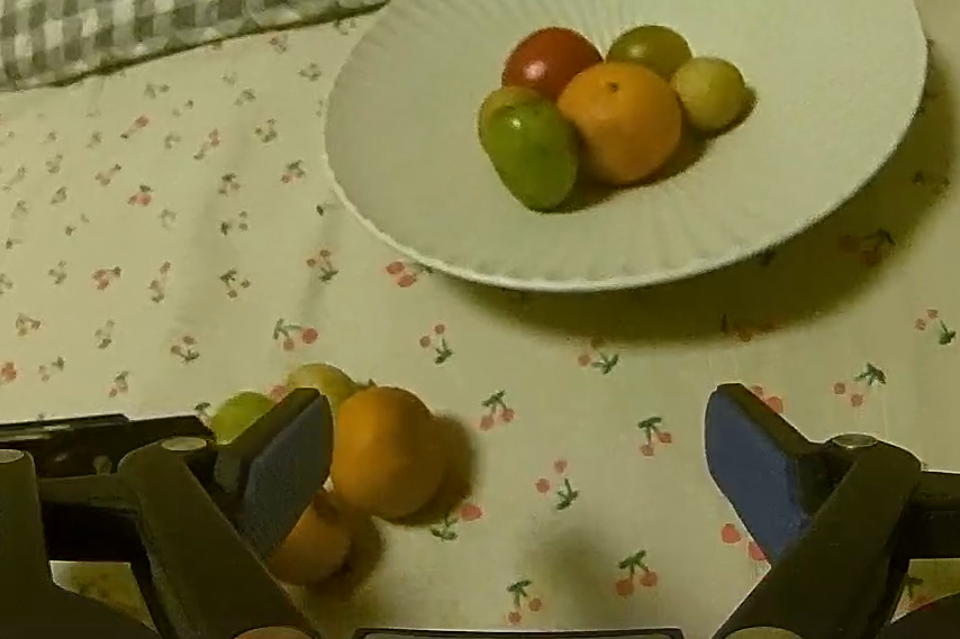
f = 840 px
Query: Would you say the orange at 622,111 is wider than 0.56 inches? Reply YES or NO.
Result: YES
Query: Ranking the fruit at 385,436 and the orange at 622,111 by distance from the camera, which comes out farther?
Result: the orange
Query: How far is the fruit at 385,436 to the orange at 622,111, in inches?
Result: 5.0 inches
